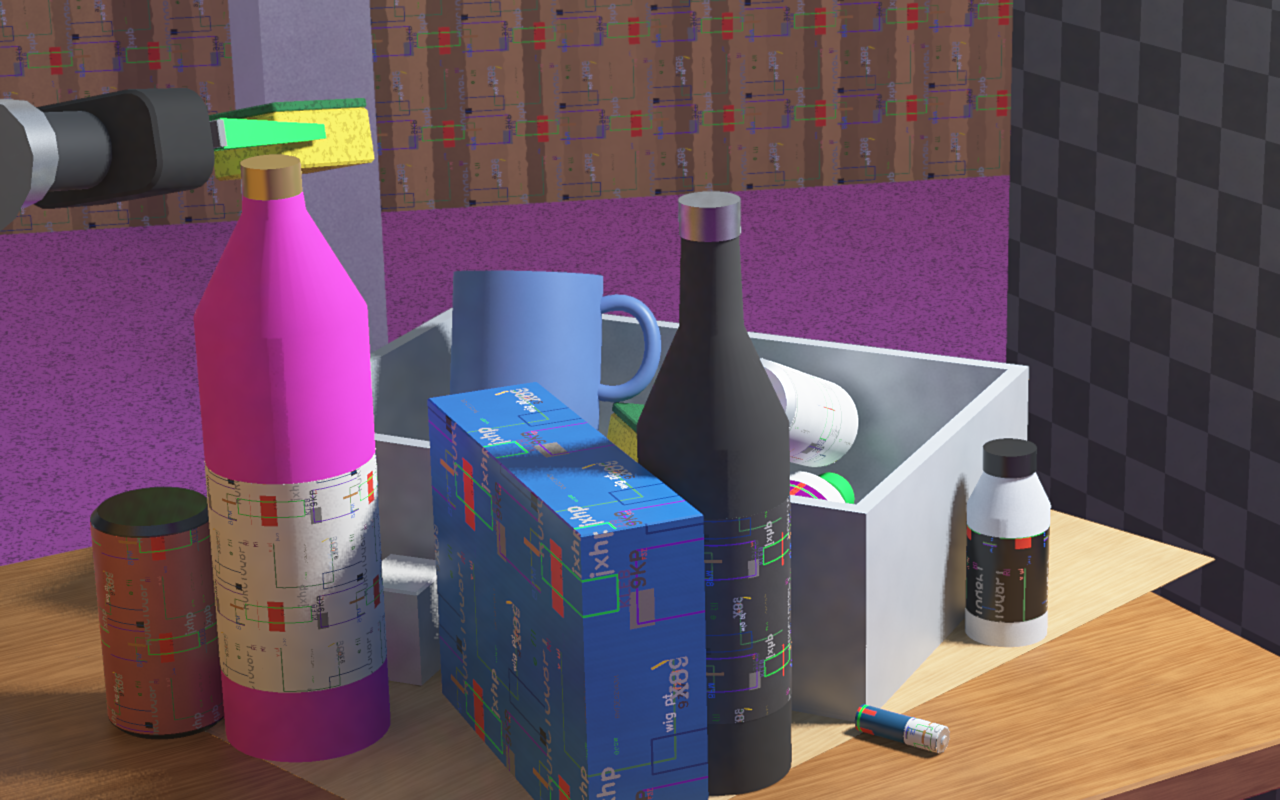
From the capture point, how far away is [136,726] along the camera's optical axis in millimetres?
1513

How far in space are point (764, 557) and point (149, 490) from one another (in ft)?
1.138

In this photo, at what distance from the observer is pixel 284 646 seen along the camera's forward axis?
57.71 inches

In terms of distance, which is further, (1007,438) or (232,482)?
(1007,438)

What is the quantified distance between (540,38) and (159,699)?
11.387 ft

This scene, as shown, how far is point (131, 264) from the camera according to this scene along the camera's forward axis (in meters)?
4.673

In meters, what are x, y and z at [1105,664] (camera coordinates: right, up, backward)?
(0.258, -0.147, -1.580)

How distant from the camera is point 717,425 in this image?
4.528 feet

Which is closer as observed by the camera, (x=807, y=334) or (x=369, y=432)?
(x=369, y=432)

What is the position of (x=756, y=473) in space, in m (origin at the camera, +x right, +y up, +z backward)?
(0.057, -0.036, -1.389)

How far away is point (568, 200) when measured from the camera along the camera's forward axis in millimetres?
4985

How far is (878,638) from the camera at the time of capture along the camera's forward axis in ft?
4.973

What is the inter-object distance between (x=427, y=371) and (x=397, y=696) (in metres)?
0.297

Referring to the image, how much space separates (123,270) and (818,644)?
10.769ft

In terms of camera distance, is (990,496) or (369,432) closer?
(369,432)

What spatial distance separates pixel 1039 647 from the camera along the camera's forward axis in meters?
1.604

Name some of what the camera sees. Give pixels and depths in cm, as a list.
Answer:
- bottle (291, 483): 143.7 cm

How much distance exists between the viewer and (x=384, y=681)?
1510 mm
